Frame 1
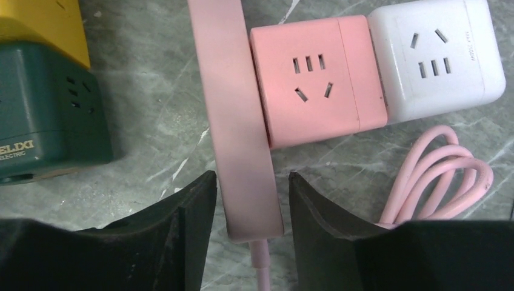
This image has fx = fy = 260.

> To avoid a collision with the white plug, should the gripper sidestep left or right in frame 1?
Left.
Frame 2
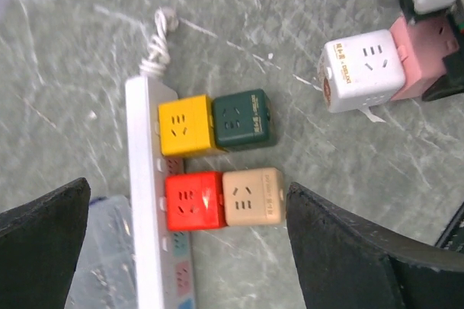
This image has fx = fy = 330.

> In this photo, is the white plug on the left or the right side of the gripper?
Right.
